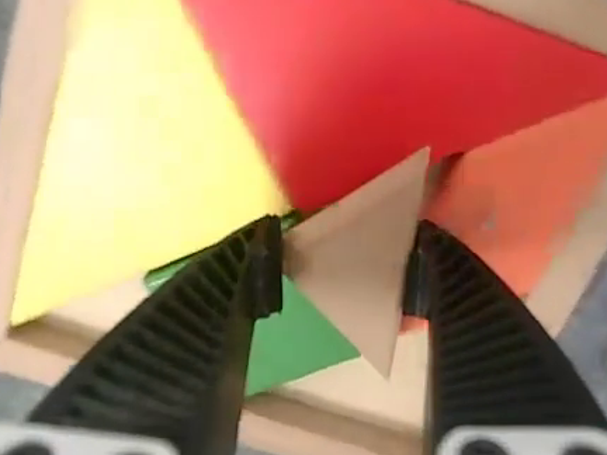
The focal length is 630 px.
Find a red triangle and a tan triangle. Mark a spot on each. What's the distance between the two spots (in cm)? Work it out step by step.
Red triangle: at (353, 66), depth ≈ 11.7 cm
Tan triangle: at (346, 253), depth ≈ 11.7 cm
Offset in the image plane ≈ 3.5 cm
Depth offset = 11.7 - 11.7 = 0.0 cm
Total distance = √(offset in the image plane² + depth offset²) = √(3.5² + 0.0²) = 3.5 cm
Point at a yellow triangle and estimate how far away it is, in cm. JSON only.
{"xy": [156, 169], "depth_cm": 12.5}
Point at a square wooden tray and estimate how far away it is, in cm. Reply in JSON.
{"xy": [356, 441], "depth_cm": 15.0}
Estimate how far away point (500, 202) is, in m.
0.126
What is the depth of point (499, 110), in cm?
11.9
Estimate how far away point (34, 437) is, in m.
0.072
